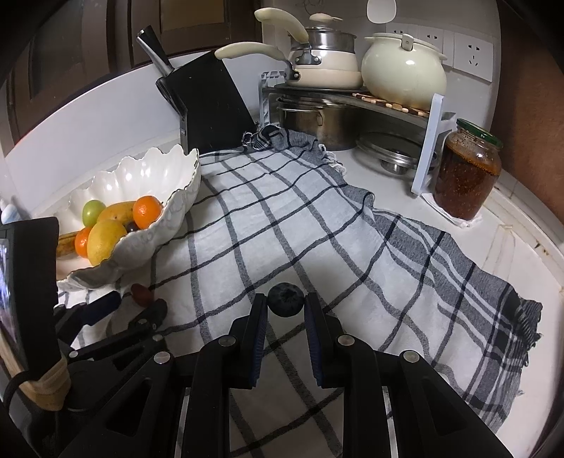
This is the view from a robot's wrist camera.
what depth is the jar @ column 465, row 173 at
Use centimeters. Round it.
Looks like 21 centimeters.
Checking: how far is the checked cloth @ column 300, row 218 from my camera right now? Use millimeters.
It's about 259 millimeters away.
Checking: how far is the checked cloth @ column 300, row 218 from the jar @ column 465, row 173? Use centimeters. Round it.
That's roughly 25 centimeters.
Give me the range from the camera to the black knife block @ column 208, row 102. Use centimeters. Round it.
Close to 33 centimeters.
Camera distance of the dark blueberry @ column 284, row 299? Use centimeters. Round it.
Roughly 12 centimeters.
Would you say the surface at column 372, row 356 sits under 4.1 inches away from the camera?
yes
